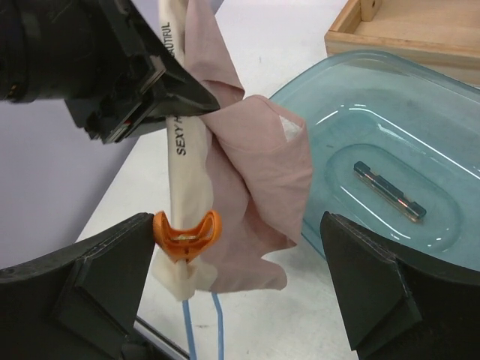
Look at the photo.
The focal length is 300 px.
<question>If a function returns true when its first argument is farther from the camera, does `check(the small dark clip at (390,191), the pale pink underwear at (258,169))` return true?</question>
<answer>yes</answer>
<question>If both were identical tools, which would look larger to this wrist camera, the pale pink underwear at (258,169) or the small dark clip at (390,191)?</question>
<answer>the pale pink underwear</answer>
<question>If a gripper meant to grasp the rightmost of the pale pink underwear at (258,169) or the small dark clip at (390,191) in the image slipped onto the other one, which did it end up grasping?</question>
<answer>the pale pink underwear</answer>
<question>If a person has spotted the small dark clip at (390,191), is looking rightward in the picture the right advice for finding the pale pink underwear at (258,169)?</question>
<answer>no</answer>
